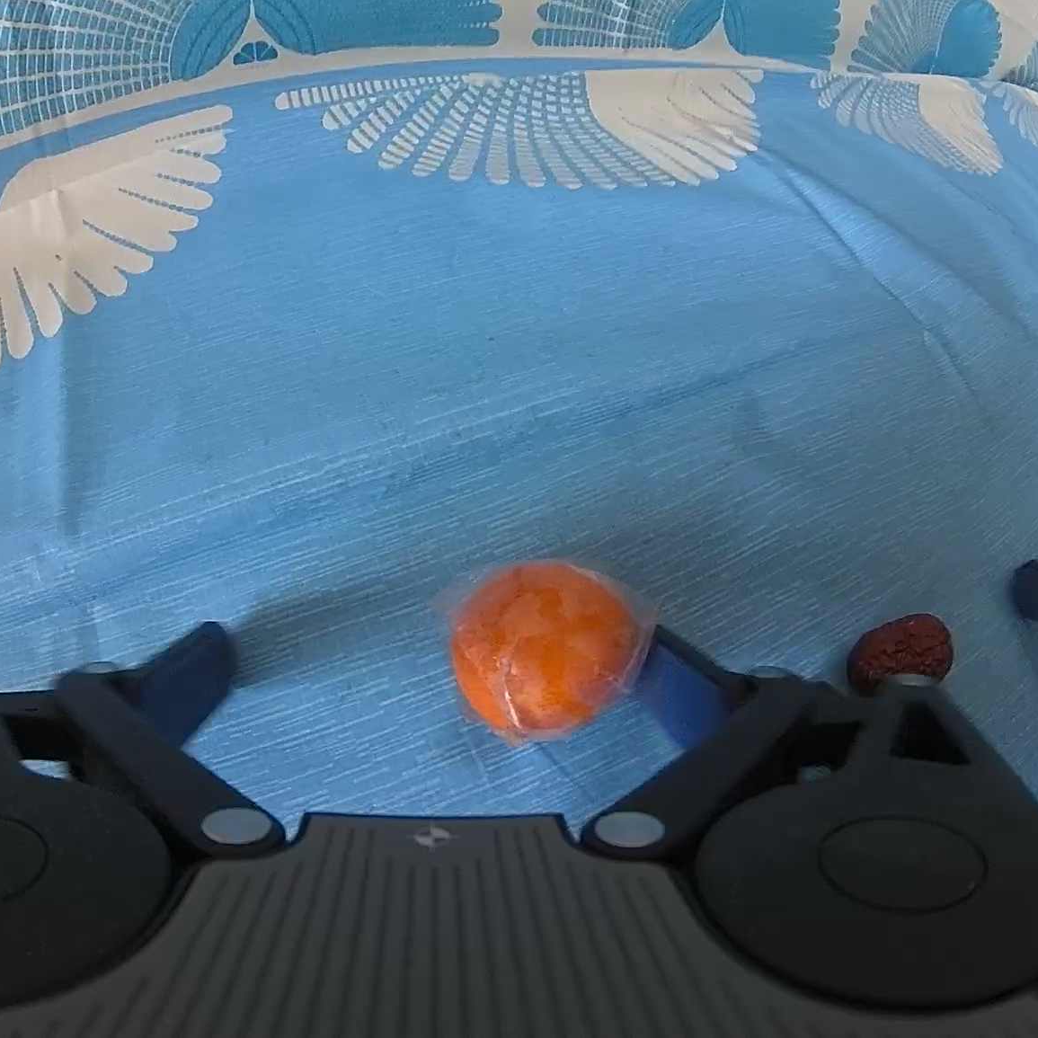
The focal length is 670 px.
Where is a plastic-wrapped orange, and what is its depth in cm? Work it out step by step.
Position in the image: (548, 642)
Edges: (475, 714), (606, 582)
Apparent span = sqrt((606 - 475)^2 + (714 - 582)^2) = 186 px
True span: about 3.7 cm
Depth = focal length * true span / apparent span = 670 * 3.7 / 186 = 13.3 cm
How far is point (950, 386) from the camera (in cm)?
19.7
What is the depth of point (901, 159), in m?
0.297
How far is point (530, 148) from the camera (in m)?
0.268
